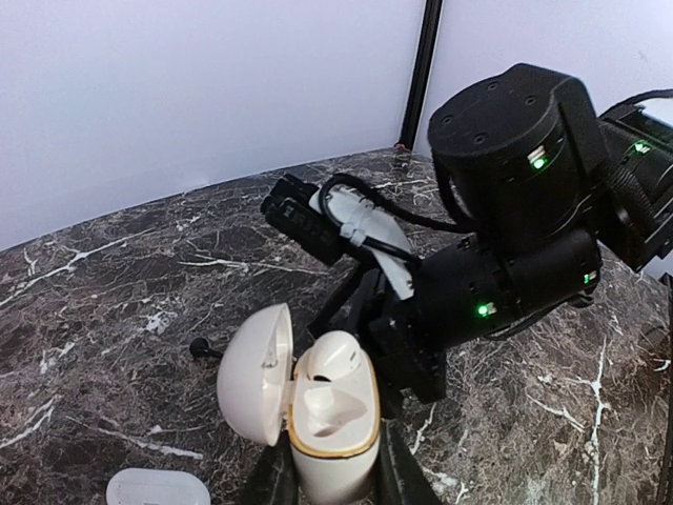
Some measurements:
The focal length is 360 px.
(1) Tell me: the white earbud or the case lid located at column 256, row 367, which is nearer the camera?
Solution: Comparing the white earbud and the case lid located at column 256, row 367, the smaller distance from the camera belongs to the case lid.
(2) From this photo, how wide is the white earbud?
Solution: For the white earbud, the width is 1.5 cm.
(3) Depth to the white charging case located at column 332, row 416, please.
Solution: The white charging case located at column 332, row 416 is at a depth of 8.4 cm.
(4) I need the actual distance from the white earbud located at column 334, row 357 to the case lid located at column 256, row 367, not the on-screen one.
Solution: The estimated distance from the case lid located at column 256, row 367 to the white earbud located at column 334, row 357 is 3.0 cm.
